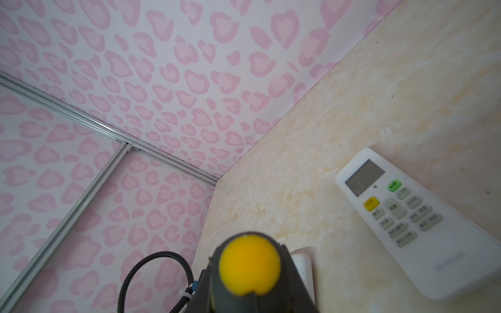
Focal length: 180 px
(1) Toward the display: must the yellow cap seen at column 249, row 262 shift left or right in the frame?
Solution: right
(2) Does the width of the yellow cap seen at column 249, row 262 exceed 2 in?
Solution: no
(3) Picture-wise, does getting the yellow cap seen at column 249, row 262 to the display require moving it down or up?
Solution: up
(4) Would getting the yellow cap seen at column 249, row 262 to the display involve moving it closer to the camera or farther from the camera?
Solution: farther
